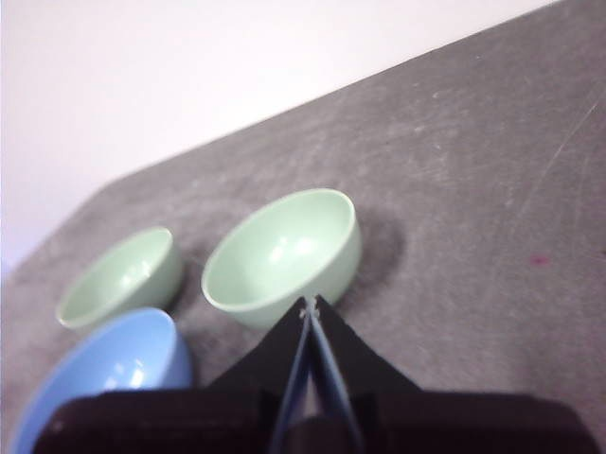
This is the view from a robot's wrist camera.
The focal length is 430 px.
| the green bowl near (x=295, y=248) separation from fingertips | 268 millimetres |
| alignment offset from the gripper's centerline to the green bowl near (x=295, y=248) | 13 millimetres left and 93 millimetres down |
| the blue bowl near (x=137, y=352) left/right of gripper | left |
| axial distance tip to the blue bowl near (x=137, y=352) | 187 millimetres |
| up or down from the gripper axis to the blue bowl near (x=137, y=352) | down |
